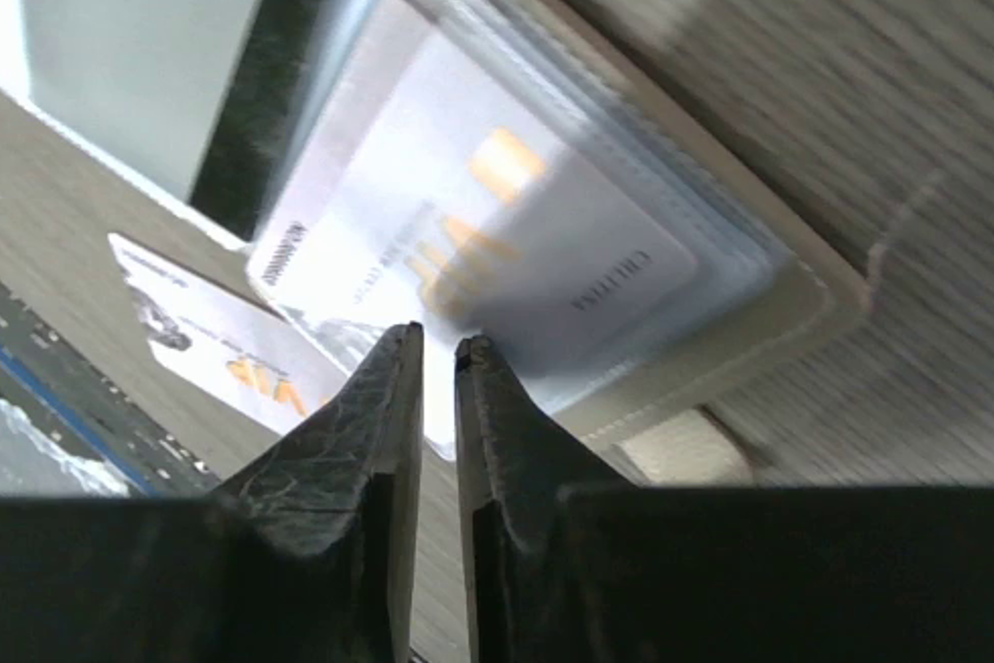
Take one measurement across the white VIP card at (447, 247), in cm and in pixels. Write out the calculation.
True span ≈ 5.8 cm
Opposite edges: (316, 131), (593, 376)
Apparent span = sqrt((593 - 316)^2 + (376 - 131)^2) = 370 px
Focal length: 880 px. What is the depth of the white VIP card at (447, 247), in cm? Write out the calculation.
Distance from the camera = focal length * true span / apparent span = 880 * 5.8 / 370 = 13.8 cm
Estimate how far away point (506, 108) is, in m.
0.115
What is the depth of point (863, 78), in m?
0.096
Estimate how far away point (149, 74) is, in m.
0.151
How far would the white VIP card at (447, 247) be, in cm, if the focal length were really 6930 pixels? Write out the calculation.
Distance from the camera = focal length * true span / apparent span = 6930 * 5.8 / 370 = 108.6 cm
